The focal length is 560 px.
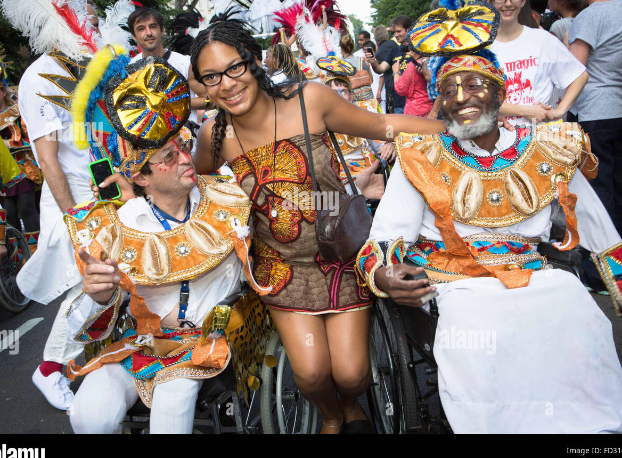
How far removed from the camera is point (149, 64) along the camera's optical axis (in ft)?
7.79

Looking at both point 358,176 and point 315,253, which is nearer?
point 315,253

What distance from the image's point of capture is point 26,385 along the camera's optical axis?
403cm

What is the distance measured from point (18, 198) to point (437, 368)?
5.41m

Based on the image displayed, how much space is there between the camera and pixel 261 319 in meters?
2.82

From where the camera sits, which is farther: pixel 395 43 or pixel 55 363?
pixel 395 43

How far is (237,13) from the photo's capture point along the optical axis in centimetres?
345

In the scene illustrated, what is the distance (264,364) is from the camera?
2.64 metres

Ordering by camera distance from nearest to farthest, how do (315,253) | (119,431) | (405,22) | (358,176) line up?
(119,431) → (315,253) → (358,176) → (405,22)

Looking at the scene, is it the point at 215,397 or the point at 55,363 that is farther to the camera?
the point at 55,363

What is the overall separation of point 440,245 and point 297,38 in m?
3.97

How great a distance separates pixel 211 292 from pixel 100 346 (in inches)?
22.9

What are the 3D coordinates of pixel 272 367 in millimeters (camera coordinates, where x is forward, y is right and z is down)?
(2716, -185, 674)

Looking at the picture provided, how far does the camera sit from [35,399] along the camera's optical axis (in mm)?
3824

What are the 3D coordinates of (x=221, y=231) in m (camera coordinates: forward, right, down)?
(2.49, -0.40, 0.01)

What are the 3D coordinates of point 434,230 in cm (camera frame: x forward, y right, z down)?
(245, 54, 0)

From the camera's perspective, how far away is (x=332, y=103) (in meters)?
2.77

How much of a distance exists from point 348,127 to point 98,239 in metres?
1.33

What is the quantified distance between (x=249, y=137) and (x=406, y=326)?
1159mm

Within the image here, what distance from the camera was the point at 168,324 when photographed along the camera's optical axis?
248cm

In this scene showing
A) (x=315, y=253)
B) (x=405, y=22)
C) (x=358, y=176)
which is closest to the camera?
(x=315, y=253)

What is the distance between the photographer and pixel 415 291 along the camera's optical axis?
2083 millimetres

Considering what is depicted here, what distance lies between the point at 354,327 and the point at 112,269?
1.11 metres
